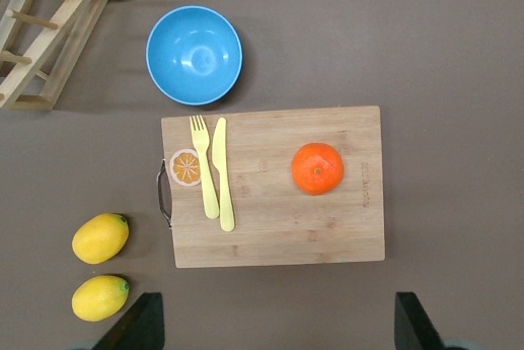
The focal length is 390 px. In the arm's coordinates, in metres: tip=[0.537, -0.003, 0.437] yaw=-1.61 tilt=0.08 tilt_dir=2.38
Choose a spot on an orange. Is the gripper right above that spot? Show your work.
Orange: at (316, 165)
Going straight down, the gripper lands at: (311, 158)
Offset right in the picture ≈ 0.006 m
Offset up in the picture ≈ -0.011 m
Picture right, in the arm's axes = (cos(yaw), sin(yaw)) = (cos(-1.61), sin(-1.61)) = (-0.039, -0.999)
Picture up, in the arm's axes = (-sin(yaw), cos(yaw)) = (0.999, -0.039)
Move = offset right × picture right + offset up × picture up = 0.006 × (-0.039, -0.999) + (-0.011) × (0.999, -0.039) = (-0.011, -0.006) m
Goal = tip + move = (0.537, -0.003) + (-0.011, -0.006) = (0.526, -0.009) m
Distance to move = √((-0.011)² + (-0.006)²) = 0.013 m
Lined up (within 0.02 m)? 0.013 < 0.02, so yes
